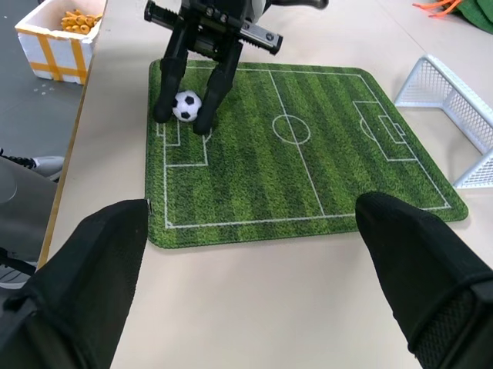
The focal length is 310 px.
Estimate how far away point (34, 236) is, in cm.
37.4
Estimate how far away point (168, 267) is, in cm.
17.4
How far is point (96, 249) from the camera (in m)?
0.07
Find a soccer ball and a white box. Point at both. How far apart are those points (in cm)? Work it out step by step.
Soccer ball: at (187, 106), depth ≈ 23.0 cm
White box: at (59, 27), depth ≈ 131.0 cm
Difference in the image plane ≈ 97.3 cm
Depth difference = 131.0 - 23.0 = 108.0 cm
Distance = √(difference in the image plane² + depth difference²) = √(97.3² + 108.0²) = 145.4 cm
